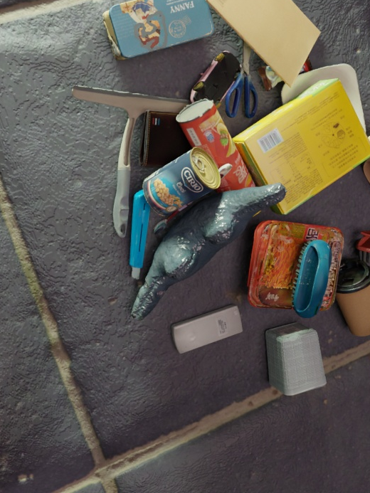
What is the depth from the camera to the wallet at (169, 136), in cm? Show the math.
Opposite edges: (155, 111), (155, 167)
True span across the line of sight ≈ 9.6 cm
Span in the image = 167 − 111 = 56 px
Focal length ≈ 650 px
Distance = focal length × true span / span in the image = 650 × 9.6 / 56 = 111.4 cm
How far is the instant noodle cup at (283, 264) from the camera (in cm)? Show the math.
Opposite edges: (249, 265), (340, 265)
True span across the line of sight ≈ 17.0 cm
Span in the image = 340 − 249 = 91 px
Distance = focal length × true span / span in the image = 650 × 17.0 / 91 = 121.4 cm
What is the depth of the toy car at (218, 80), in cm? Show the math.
Opposite edges: (225, 51), (191, 103)
True span across the line of sight ≈ 10.9 cm
Span in the image = √((225 − 191)² + (103 − 51)²) = 62 px
Distance = focal length × true span / span in the image = 650 × 10.9 / 62 = 114.3 cm
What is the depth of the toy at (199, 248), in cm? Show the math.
Opposite edges: (130, 316), (283, 185)
True span across the line of sight ≈ 34.2 cm
Span in the image = √((283 − 130)² + (316 − 185)²) = 201 px
Distance = focal length × true span / span in the image = 650 × 34.2 / 201 = 110.6 cm
